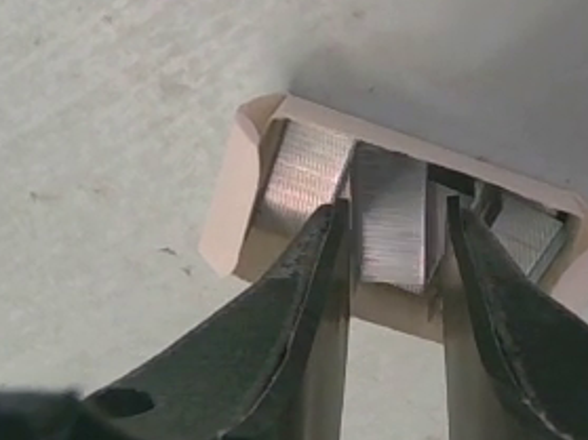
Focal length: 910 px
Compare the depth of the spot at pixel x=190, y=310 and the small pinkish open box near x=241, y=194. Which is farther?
spot at pixel x=190, y=310
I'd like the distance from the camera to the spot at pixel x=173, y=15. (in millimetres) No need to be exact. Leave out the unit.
154
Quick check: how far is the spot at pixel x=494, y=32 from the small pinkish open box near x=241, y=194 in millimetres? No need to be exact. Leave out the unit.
50
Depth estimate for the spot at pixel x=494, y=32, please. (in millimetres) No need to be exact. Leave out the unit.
145
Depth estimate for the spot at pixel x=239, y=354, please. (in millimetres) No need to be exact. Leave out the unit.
88
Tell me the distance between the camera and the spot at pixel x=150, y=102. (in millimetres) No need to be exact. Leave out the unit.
164
